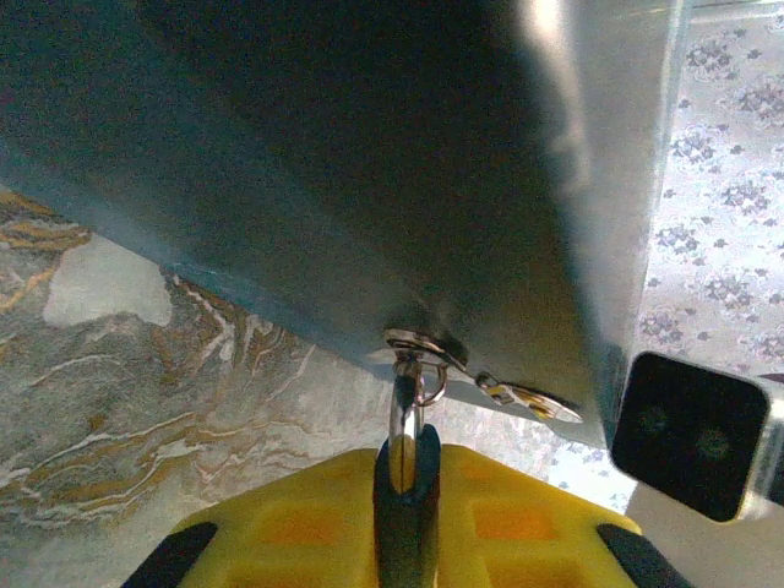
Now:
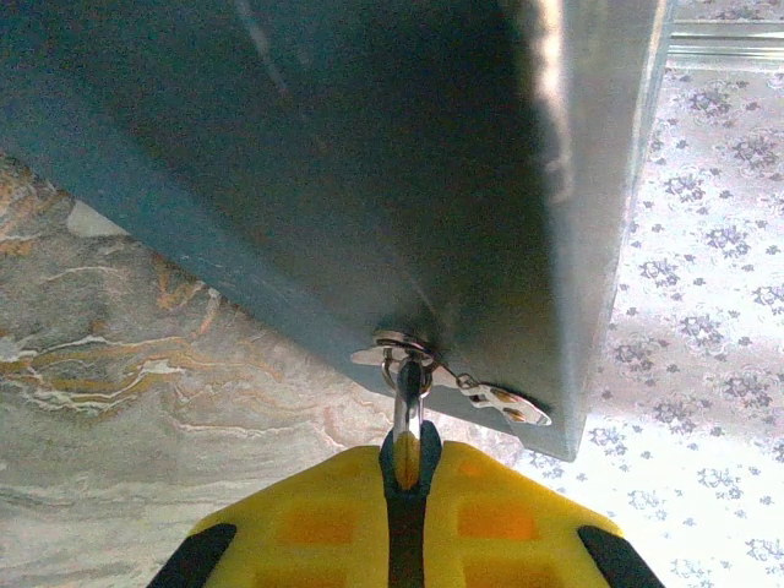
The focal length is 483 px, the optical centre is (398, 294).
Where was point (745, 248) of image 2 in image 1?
[764, 202]
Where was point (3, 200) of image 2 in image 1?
out of view
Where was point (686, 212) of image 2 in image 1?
[698, 173]
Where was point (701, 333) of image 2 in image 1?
[729, 296]
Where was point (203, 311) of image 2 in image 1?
[217, 378]
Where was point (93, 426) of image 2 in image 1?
[110, 532]
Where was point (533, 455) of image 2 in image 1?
[569, 442]
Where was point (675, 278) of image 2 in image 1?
[694, 243]
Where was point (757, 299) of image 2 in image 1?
[783, 254]
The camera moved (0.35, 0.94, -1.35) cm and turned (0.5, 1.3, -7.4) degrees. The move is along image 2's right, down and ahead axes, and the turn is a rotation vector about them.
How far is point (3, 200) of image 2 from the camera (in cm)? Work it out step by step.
In image 1: out of view, so can't triangulate
Estimated depth: about 7.4 cm
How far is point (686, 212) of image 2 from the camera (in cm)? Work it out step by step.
In image 1: (698, 173)
Lens distortion: small
Without the rotation = (698, 173) rotated by (-0.5, -1.3, 7.4) degrees = (695, 217)
Parallax in x = 695 - 686 = 9 px, too small to triangulate
Estimated depth: about 62.4 cm
